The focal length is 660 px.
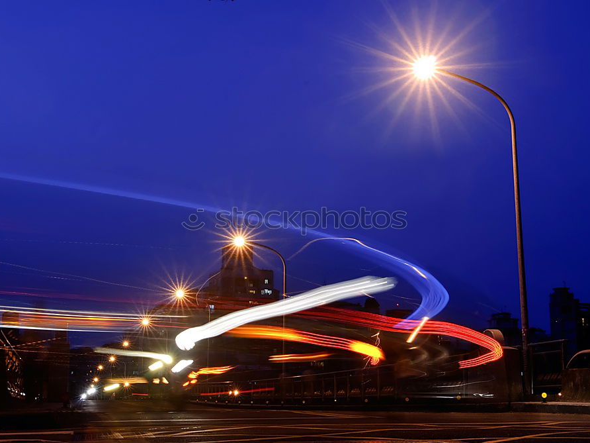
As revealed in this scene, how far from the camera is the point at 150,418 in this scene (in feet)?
52.6

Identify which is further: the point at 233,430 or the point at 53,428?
the point at 53,428

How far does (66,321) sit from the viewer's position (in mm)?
35894

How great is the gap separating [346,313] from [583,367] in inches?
641

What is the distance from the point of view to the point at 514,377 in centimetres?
1740

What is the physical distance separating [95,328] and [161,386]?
21805 mm

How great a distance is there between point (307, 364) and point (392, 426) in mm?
61575

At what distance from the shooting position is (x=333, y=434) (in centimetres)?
1021

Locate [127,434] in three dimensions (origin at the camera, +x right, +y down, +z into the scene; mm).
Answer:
(-2825, 3592, 11231)

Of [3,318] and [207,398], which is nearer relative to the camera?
[3,318]

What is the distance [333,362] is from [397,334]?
4711 cm

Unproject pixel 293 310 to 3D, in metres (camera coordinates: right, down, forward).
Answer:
(-0.08, 4.15, 31.11)

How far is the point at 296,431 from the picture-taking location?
10.8m

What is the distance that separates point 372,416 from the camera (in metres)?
15.3

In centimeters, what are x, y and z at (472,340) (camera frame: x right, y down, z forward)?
(533, 355, 1993)

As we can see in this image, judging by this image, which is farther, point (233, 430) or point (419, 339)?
point (419, 339)

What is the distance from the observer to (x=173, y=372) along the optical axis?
6374 centimetres

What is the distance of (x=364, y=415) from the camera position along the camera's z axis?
15728 millimetres

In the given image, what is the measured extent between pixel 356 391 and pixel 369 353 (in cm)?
349

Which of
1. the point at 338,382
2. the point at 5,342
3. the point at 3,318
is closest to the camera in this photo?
the point at 338,382

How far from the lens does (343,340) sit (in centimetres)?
2870

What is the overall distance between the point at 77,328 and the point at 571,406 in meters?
26.7

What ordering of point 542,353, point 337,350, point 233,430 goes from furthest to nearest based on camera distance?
point 337,350, point 542,353, point 233,430
